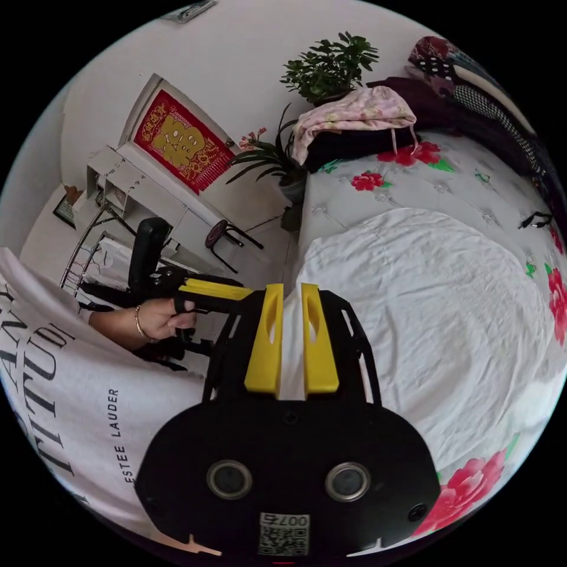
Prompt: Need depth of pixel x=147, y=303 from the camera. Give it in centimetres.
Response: 16.9 centimetres.

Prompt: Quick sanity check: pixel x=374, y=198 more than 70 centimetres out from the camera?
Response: No.

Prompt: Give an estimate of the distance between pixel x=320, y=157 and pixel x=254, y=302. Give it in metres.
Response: 0.677 metres.

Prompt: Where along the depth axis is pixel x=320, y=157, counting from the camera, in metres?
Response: 0.511 metres.

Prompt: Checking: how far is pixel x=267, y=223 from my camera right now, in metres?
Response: 2.148 metres.

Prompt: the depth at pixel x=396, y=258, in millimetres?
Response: 290 millimetres.

